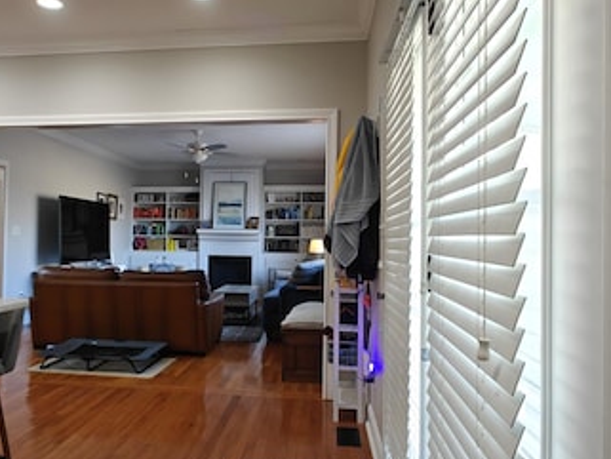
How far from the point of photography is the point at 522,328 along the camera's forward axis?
0.82m

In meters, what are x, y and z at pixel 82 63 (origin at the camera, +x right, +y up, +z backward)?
(-1.76, 1.29, -3.87)

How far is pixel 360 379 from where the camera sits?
3224 mm

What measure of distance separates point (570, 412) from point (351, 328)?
2.67 m

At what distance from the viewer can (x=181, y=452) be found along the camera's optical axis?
8.80 feet

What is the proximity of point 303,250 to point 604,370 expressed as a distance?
8.44 meters

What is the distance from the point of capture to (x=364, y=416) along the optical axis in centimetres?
319

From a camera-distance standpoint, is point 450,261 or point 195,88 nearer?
point 450,261

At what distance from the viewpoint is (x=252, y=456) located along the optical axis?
2676 millimetres

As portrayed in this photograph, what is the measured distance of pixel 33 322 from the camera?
481 centimetres

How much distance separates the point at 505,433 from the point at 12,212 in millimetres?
6154

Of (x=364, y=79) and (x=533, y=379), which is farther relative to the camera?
(x=364, y=79)

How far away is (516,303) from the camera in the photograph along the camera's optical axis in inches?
31.9

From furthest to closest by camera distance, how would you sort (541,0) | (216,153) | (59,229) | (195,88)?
(216,153)
(59,229)
(195,88)
(541,0)

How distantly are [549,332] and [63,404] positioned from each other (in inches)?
136

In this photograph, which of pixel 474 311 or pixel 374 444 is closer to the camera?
pixel 474 311

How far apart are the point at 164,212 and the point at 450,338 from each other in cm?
867

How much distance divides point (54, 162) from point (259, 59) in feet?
13.7

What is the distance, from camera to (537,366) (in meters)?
0.81

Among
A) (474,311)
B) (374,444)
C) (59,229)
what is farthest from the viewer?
(59,229)

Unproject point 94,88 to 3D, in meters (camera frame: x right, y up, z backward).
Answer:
(-1.66, 1.10, -3.87)

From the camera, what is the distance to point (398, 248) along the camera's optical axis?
6.67 feet

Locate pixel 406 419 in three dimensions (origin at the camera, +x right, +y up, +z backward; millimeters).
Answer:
(331, -650, -1814)
